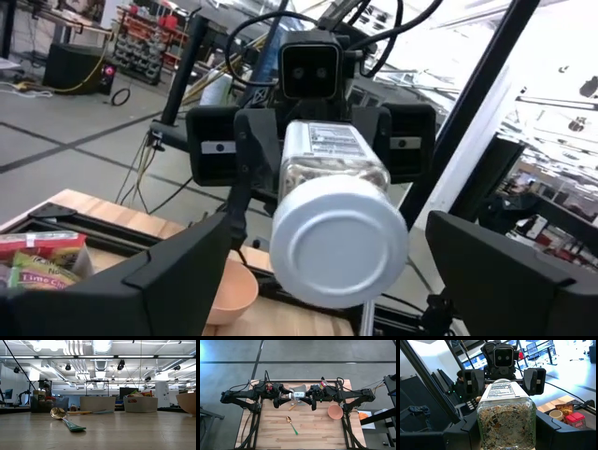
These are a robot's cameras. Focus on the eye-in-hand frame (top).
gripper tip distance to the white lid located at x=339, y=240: 17 mm
